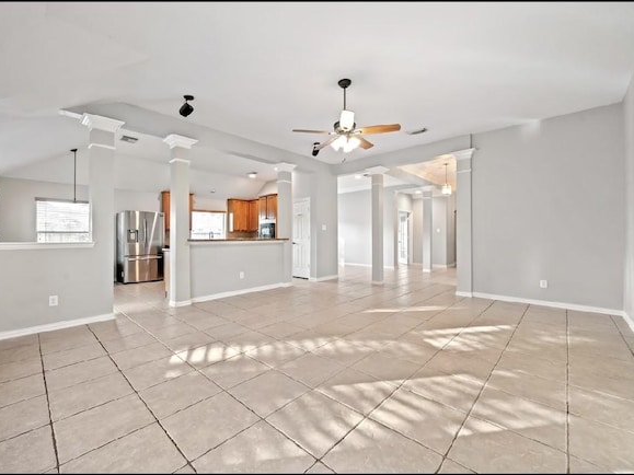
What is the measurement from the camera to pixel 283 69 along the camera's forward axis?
9.68ft

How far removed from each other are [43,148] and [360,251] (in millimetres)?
8443

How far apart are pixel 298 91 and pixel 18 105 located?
2.86 metres

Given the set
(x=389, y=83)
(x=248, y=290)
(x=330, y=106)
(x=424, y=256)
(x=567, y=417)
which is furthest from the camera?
(x=424, y=256)

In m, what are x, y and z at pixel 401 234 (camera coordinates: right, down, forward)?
(3.16, -0.10, 10.91)

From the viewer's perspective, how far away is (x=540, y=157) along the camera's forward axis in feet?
14.8

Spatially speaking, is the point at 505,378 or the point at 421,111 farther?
the point at 421,111

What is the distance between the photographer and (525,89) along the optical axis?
11.4 feet

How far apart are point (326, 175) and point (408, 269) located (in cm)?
423

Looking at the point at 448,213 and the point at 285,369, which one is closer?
the point at 285,369

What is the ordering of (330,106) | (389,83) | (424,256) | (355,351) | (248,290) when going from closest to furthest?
1. (355,351)
2. (389,83)
3. (330,106)
4. (248,290)
5. (424,256)

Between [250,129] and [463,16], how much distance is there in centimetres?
339

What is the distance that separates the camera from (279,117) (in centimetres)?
424

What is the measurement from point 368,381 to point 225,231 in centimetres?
795

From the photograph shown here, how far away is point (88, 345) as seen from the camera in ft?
9.30

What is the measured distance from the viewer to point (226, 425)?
5.42ft

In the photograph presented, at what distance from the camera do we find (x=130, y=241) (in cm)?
673

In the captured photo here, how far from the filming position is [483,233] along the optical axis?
5.04m

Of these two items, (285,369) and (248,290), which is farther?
(248,290)

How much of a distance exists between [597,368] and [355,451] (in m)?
2.31

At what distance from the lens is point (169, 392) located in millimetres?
1991

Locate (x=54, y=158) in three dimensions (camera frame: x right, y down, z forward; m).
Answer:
(-5.16, -1.56, 5.55)

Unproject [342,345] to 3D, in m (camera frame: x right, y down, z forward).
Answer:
(0.25, 1.07, 2.88)
